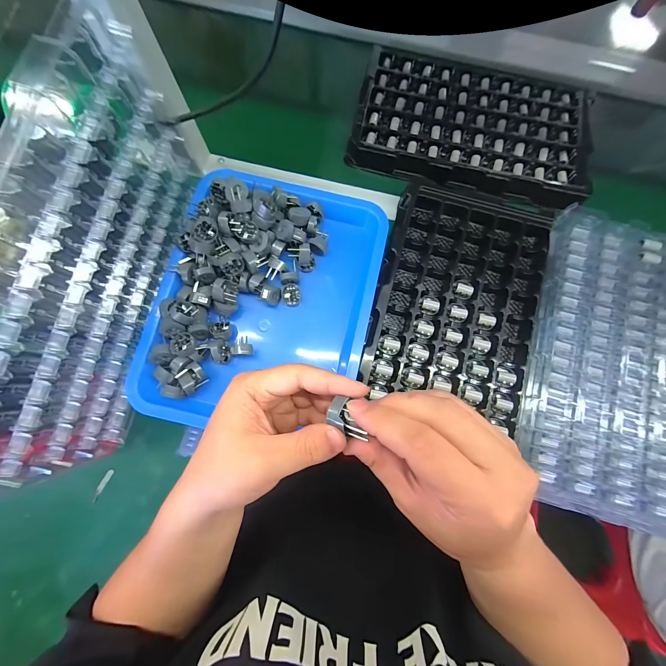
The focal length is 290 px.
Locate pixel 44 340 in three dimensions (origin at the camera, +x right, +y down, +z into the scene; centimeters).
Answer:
(-23.0, 0.6, 23.3)

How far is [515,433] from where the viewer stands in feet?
1.154

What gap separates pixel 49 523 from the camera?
3.114ft

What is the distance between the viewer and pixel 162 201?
0.346 m

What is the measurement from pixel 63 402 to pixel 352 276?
0.331 m

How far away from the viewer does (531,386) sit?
13.95 inches

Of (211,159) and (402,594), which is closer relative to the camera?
(402,594)

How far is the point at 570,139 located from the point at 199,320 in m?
0.604

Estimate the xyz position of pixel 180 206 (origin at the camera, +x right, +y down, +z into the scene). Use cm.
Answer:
(-19.8, -16.5, 38.0)

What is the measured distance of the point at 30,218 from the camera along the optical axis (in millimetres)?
200

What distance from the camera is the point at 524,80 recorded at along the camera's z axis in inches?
18.37

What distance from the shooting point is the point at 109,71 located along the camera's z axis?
0.749 feet

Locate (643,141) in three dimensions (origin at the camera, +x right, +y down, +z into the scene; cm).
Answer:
(118.2, -73.0, 111.2)

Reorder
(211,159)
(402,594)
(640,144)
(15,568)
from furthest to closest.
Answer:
(640,144) → (15,568) → (211,159) → (402,594)

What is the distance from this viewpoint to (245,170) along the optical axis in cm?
44.1

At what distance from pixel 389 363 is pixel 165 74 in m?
0.415

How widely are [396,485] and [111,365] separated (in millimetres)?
318

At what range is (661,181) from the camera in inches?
42.86

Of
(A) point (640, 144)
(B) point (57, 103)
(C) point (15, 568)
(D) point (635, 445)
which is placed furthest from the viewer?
(A) point (640, 144)

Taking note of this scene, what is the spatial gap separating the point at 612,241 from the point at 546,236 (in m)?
0.080

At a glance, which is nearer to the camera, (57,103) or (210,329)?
(57,103)

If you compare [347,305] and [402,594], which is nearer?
[402,594]

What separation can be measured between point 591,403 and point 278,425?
37.9 cm
